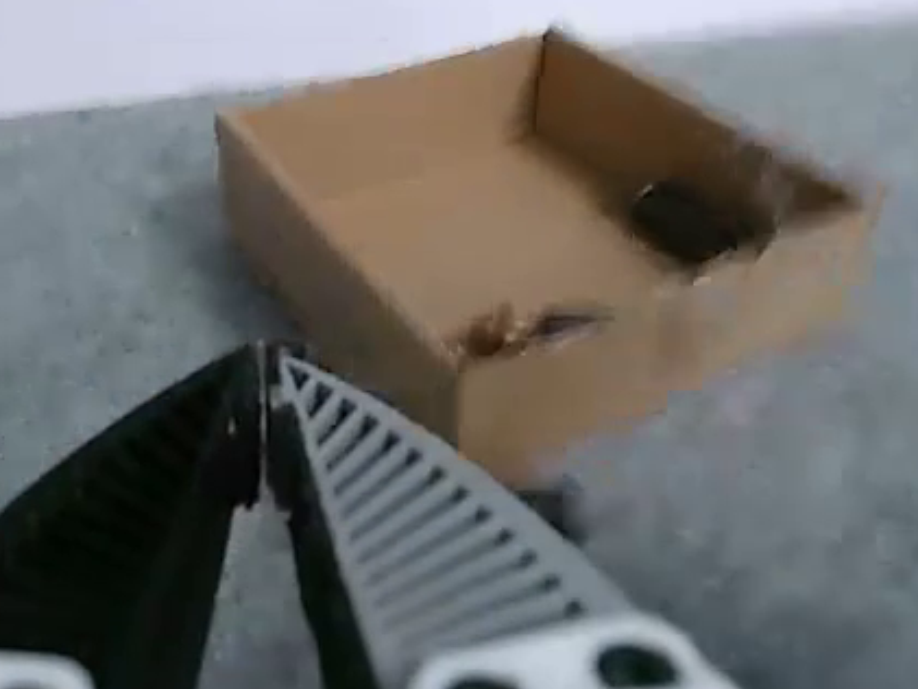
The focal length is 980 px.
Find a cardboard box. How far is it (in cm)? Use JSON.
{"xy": [421, 199], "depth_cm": 37.9}
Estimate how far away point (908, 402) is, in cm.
28.2
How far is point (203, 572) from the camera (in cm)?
10.4
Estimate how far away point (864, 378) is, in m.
0.290
